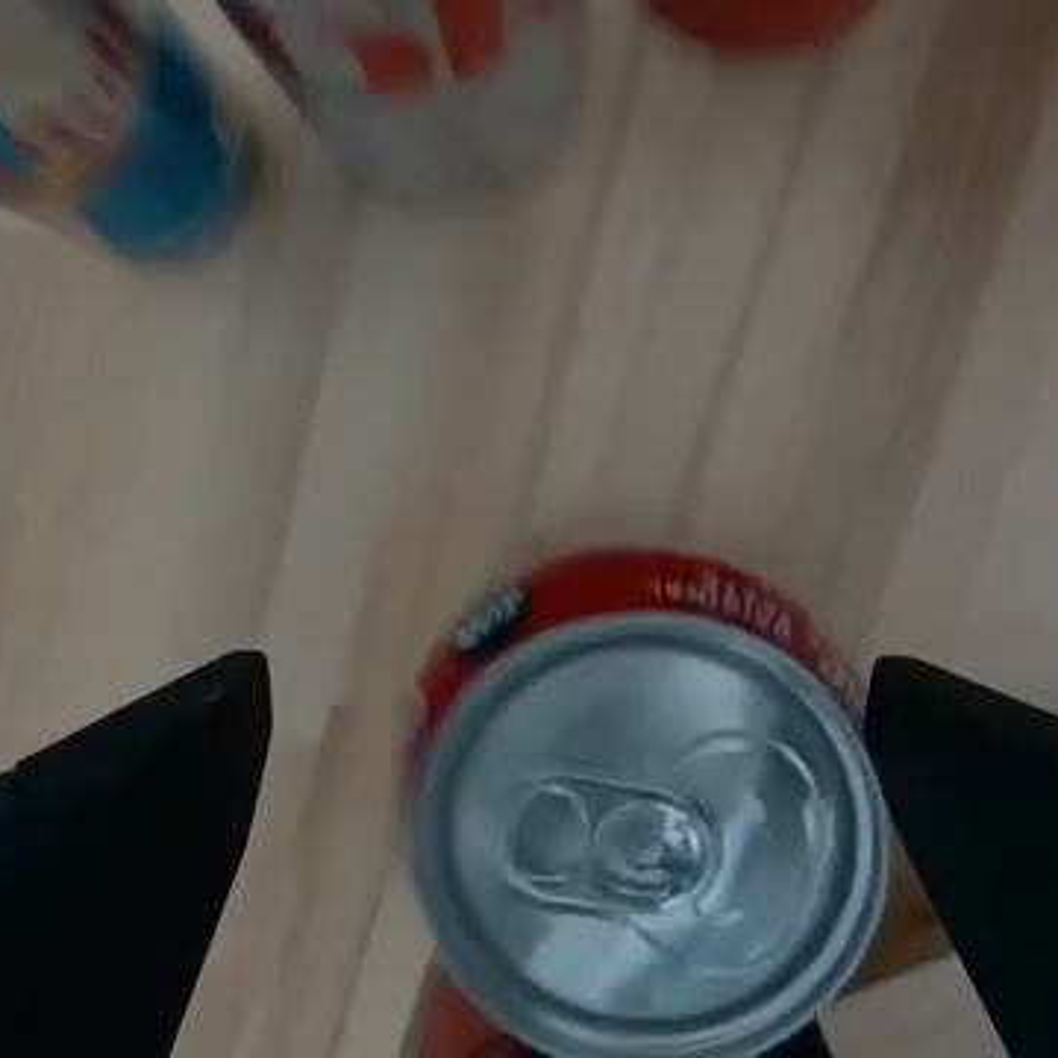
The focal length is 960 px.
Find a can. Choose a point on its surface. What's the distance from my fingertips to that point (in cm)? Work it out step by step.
Where the fingertips would meet: pixel (579, 704), depth ≈ 11.0 cm
Can: pixel (650, 833), depth ≈ 10.3 cm
Forward = object depth − fingertip depth = 10.3 − 11.0 = -0.7 cm
Right of the fingertips ≈ 0.7 cm
Down from the fingertips ≈ 1.3 cm
Distance = √(forward² + right² + down²) = √((-0.7)² + 0.7² + 1.3²) = 1.6 cm
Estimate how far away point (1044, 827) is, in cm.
7.8
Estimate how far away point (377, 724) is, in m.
0.228
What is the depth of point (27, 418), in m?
0.229
